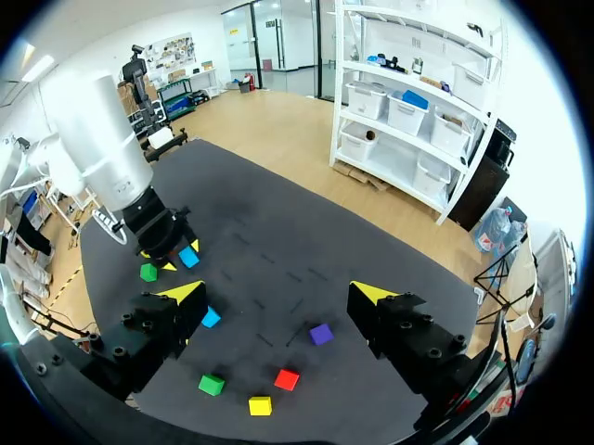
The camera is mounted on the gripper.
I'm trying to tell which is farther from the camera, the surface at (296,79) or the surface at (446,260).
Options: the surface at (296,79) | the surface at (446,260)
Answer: the surface at (296,79)
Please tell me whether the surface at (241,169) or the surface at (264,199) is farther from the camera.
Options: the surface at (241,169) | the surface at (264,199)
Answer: the surface at (241,169)
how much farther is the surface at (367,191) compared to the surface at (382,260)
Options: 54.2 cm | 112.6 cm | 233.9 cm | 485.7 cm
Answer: 112.6 cm
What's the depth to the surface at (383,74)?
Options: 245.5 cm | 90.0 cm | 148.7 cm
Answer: 90.0 cm
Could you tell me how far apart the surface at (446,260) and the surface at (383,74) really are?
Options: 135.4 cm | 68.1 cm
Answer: 135.4 cm
